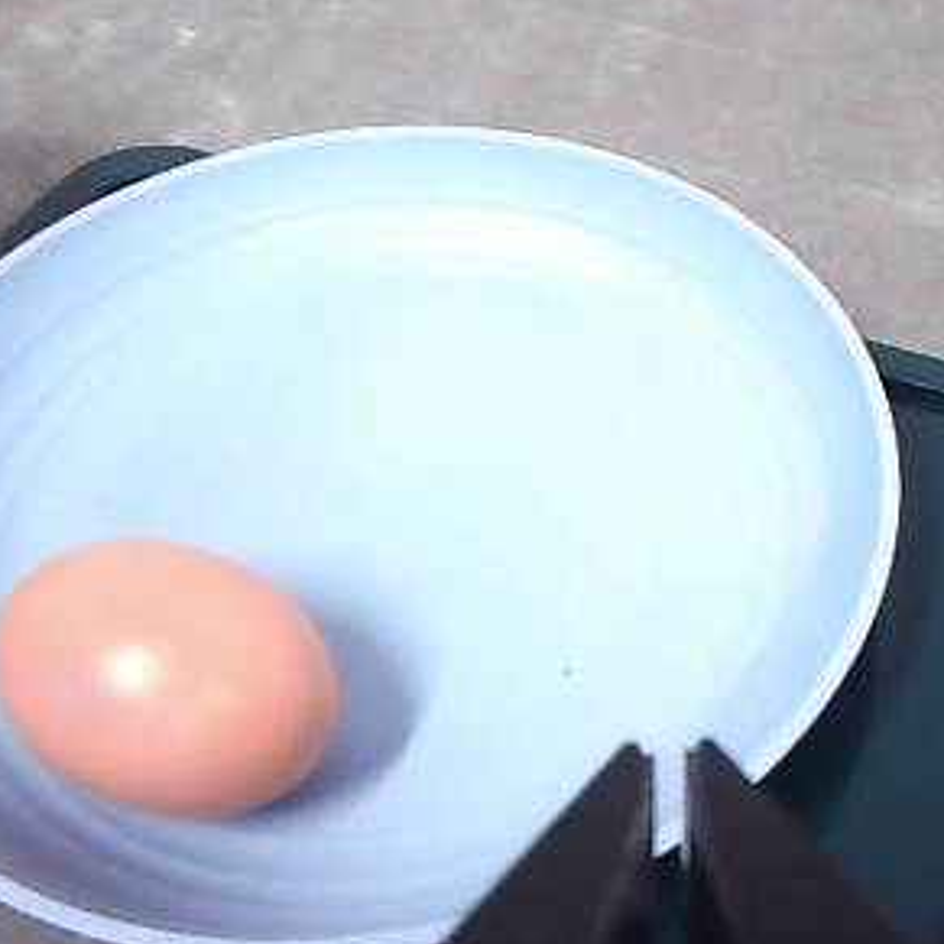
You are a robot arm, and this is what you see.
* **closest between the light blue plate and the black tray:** black tray
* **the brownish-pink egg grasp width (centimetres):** 5.6
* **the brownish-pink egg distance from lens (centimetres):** 22.7
